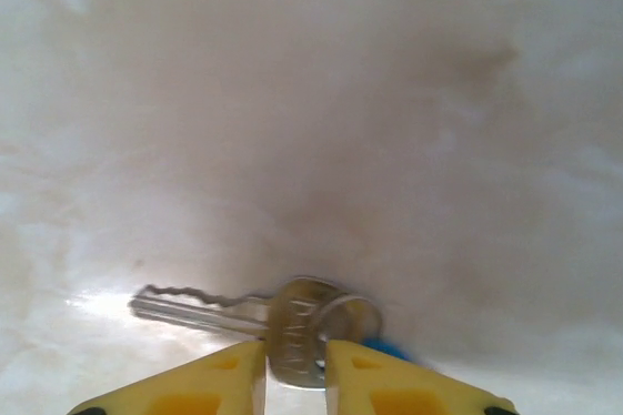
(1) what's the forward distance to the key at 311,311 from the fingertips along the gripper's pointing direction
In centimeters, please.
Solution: Around 0.9 cm
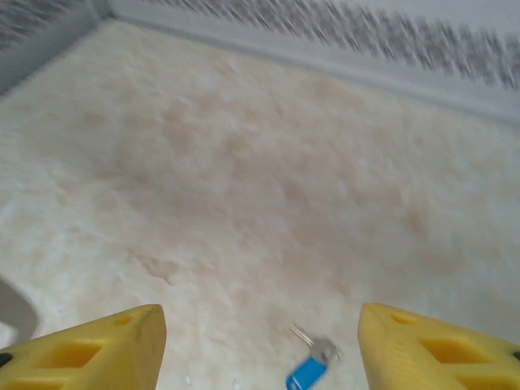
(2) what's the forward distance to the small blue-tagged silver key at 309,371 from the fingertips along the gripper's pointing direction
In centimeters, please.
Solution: Around 14.3 cm
